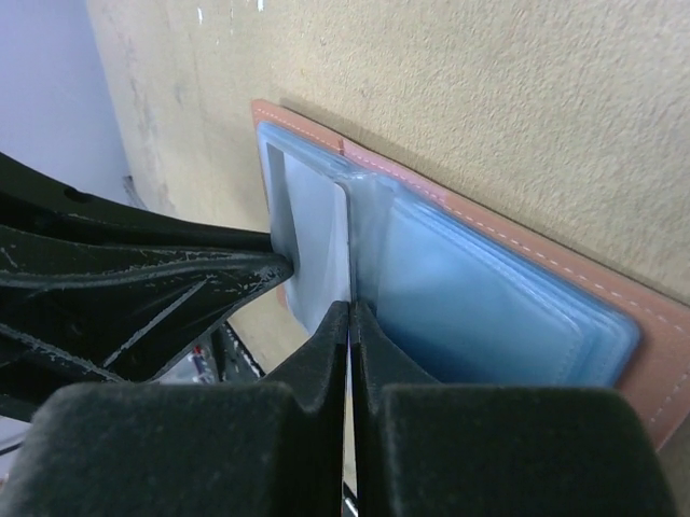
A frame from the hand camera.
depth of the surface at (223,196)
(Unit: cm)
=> 26.4
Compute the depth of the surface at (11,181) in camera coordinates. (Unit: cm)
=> 13.2
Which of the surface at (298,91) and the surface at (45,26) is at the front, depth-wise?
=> surface at (298,91)
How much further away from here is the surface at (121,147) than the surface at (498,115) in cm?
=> 52.0
